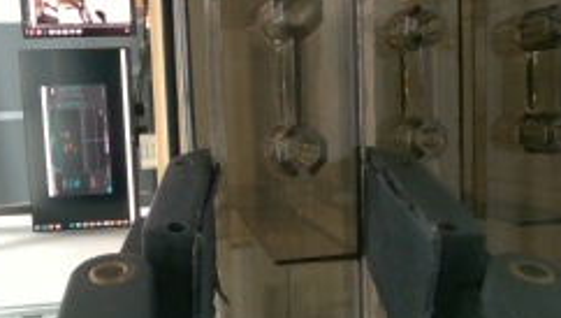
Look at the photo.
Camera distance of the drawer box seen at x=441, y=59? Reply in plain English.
The distance from the camera to the drawer box seen at x=441, y=59 is 12.4 centimetres.
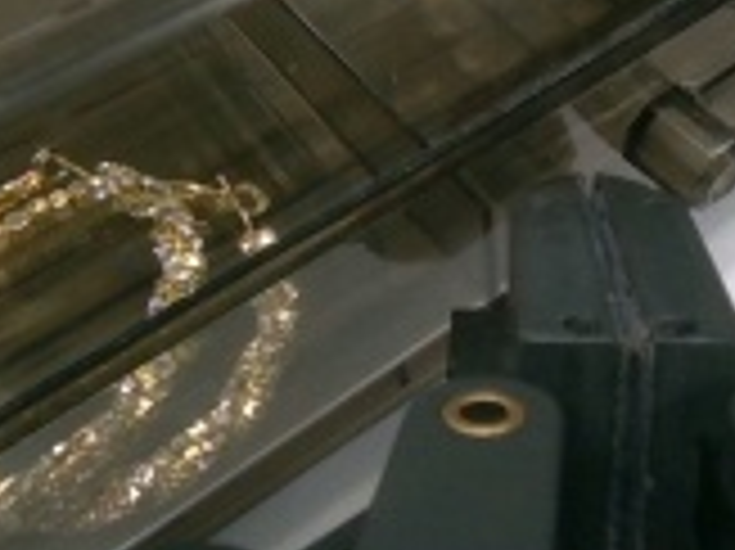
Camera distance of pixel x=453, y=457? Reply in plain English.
The distance from the camera to pixel x=453, y=457 is 6.9 centimetres.
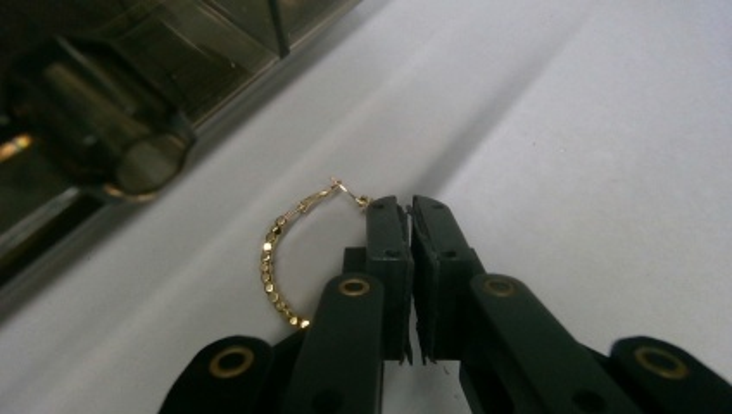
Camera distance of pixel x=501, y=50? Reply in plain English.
The distance from the camera to pixel x=501, y=50 is 14.6 centimetres.
